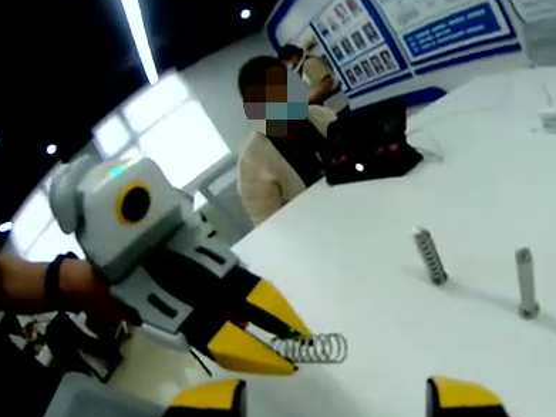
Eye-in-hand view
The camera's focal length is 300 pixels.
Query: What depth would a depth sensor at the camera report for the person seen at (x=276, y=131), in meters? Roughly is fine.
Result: 0.9
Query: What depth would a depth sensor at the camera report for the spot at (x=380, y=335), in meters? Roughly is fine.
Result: 0.2
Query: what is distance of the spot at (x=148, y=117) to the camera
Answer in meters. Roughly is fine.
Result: 4.1
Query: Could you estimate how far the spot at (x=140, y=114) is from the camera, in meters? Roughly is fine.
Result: 4.0
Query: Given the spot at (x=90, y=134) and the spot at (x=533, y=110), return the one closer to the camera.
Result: spot at (x=533, y=110)
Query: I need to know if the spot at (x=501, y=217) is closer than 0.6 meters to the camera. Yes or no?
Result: Yes.
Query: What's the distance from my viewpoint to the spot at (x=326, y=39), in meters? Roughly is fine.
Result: 3.2
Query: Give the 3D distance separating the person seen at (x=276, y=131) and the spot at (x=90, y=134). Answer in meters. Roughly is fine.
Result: 4.3
